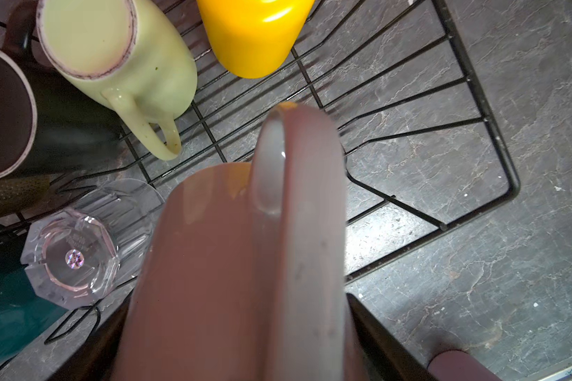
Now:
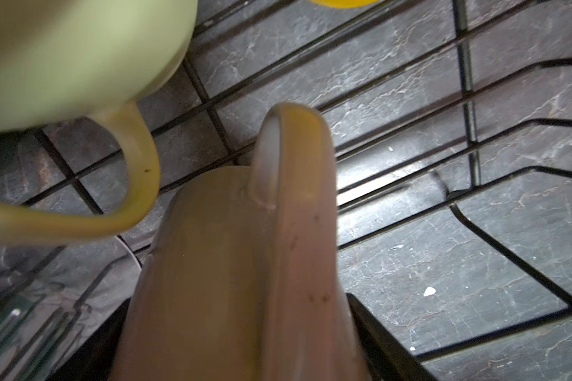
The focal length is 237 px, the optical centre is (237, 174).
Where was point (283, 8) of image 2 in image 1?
[236, 81]
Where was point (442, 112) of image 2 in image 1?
hidden
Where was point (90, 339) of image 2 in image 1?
on the gripper
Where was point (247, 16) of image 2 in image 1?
[220, 86]
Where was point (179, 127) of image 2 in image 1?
[190, 138]
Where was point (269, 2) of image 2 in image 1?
[229, 80]
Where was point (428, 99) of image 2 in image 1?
hidden
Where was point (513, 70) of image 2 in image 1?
[352, 99]
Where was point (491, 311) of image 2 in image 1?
[406, 256]
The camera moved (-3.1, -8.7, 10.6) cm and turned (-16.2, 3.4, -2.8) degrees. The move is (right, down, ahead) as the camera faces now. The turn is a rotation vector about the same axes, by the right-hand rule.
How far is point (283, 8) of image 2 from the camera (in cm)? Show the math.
In image 1: (236, 81)
Lens distortion: small, but non-square pixels can throw off triangulation
Depth: about 11.2 cm
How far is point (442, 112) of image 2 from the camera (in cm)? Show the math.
In image 1: hidden, so can't triangulate
Depth: about 13.1 cm
